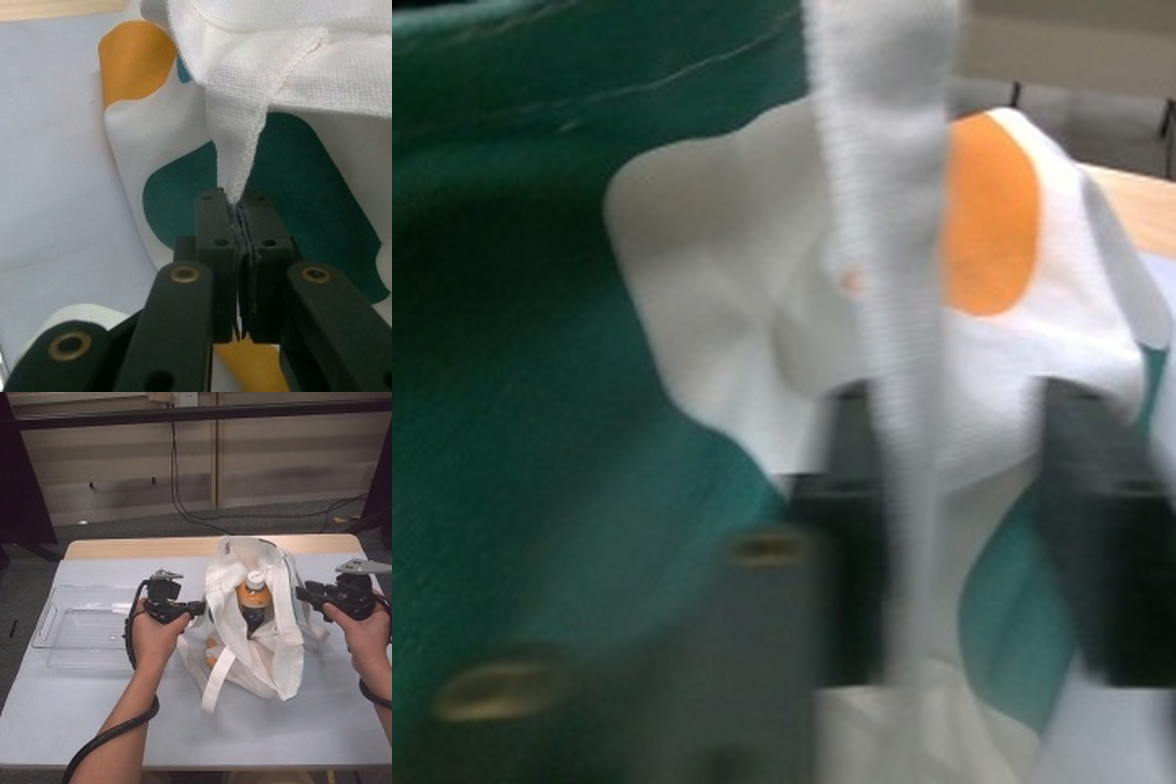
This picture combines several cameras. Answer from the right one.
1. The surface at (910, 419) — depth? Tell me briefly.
Estimated at 94mm.
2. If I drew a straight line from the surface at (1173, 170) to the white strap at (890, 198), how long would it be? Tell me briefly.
Estimated: 1662mm.
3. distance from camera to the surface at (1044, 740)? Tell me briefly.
The depth is 171mm.
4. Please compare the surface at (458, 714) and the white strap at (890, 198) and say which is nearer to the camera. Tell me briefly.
The surface at (458, 714) is closer.
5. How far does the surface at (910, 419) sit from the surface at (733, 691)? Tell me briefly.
It's about 48mm.
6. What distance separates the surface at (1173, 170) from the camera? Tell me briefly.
The camera is 1448mm from the surface at (1173, 170).
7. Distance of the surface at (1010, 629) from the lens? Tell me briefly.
170mm or so.
